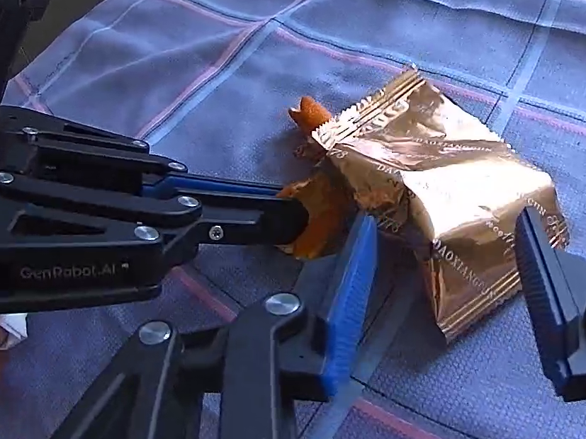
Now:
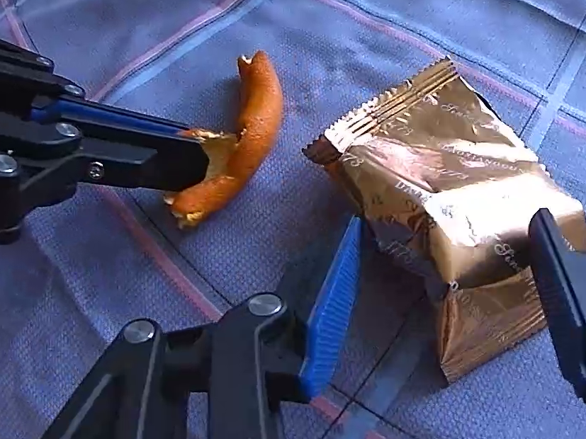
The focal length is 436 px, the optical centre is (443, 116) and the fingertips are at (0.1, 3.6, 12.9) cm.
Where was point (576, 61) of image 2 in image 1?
[535, 55]
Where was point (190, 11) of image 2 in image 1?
[189, 74]
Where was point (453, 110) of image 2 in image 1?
[423, 109]
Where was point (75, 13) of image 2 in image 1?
[91, 92]
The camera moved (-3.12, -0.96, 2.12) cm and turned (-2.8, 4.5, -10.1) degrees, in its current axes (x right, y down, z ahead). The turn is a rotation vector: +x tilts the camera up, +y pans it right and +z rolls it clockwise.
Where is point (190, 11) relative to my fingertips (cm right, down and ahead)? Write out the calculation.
Match in image 1: (189, 74)
Lens distortion: noticeable, but triangulation still works here
With the camera's turn undone = (189, 74) rotated by (2.8, -4.5, 10.1) degrees = (153, 0)
Parallax in x = 153 - 190 = -37 px
Pixels from centre = 153 - 443 = -290 px
Depth = (focal length * move right - pixels from centre * move ahead) / parallax = (436 * (-3.12) - (-290) * 2.12) / (-37) = (-1360.32 - (-614.8)) / (-37) = -745.52 / (-37) = 20.1 cm
Right of the camera ~ -13.6 cm
Down from the camera ~ -5.7 cm
Offset = (right, down, depth) - fingertips = (-13.6, -5.7, 20.1) - (0.1, 3.6, 12.9) = (-13.7, -9.3, 7.2) cm
Would closing now pinch that exact spot? no
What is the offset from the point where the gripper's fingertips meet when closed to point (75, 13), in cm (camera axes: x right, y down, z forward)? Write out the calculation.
Match in image 1: (91, 92)
Lens distortion: too large to triangulate
Estimated depth ~ 18.6 cm
Right of the camera ~ -22.1 cm
Down from the camera ~ -6.2 cm
Offset = (right, down, depth) - fingertips = (-22.1, -6.2, 18.6) - (0.1, 3.6, 12.9) = (-22.2, -9.8, 5.7) cm
Would closing now pinch that exact spot? no
